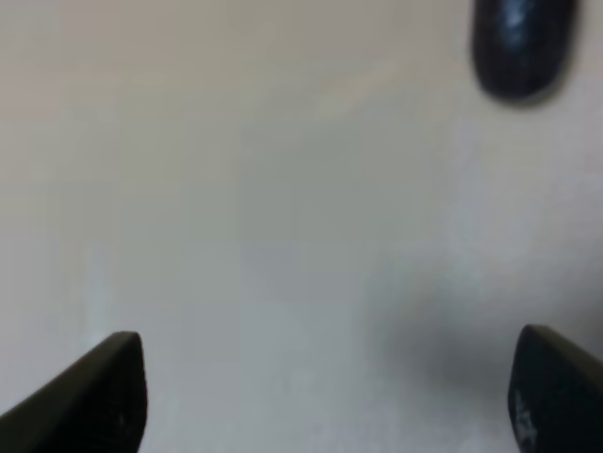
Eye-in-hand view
Input: What's the depth of the spot at pixel (432, 252) in this frame?
Output: approximately 247 mm
Input: Give me the direct distance from the spot at pixel (411, 66) to the spot at pixel (355, 275).
Output: approximately 92 mm
Input: please estimate depth for the spot at pixel (366, 355)
Output: approximately 250 mm
Input: Is the spot at pixel (434, 65) more than 450 mm from where the picture was taken? (yes/no)
Output: no
Input: The spot at pixel (355, 275) vs the spot at pixel (90, 391): is the first one farther from the camera? (yes/no)
Output: yes
Input: Is the spot at pixel (411, 66) less than 320 mm out from the lens? (yes/no)
Output: yes
Input: Could you estimate how far the spot at pixel (485, 258) is from the camera?
Output: approximately 245 mm
Input: Could you work out the distance between the spot at pixel (366, 355) and the spot at pixel (434, 65)?
Output: approximately 127 mm
